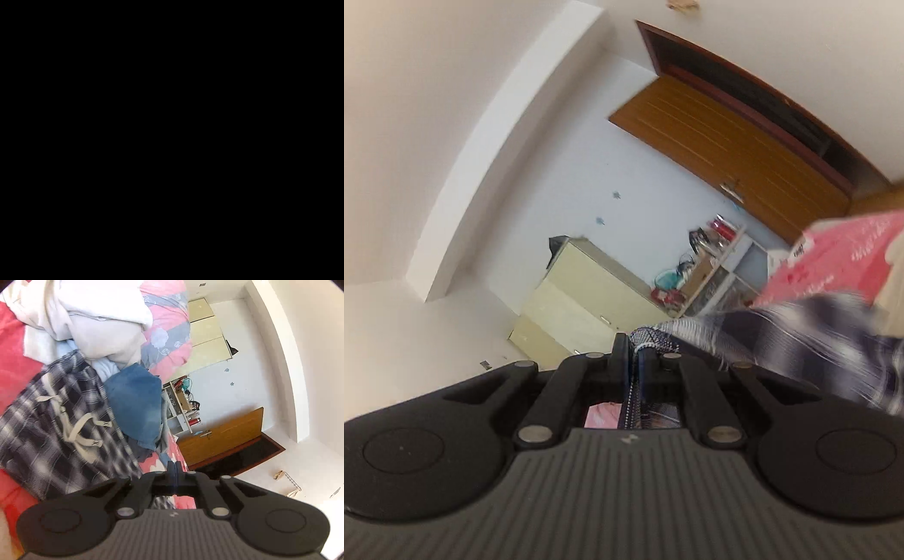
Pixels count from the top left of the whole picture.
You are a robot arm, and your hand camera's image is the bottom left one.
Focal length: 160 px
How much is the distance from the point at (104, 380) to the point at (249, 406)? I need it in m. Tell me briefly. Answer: About 2.93 m.
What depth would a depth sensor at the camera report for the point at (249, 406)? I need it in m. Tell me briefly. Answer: The depth is 2.79 m.
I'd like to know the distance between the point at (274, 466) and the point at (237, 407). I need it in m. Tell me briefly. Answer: roughly 1.28 m
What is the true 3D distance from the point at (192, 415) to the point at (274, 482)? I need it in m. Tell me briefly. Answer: Roughly 1.60 m.
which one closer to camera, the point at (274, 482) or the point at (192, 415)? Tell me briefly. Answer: The point at (274, 482) is closer to the camera.
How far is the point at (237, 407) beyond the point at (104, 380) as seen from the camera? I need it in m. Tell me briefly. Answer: The point at (237, 407) sits 2.42 m further back.
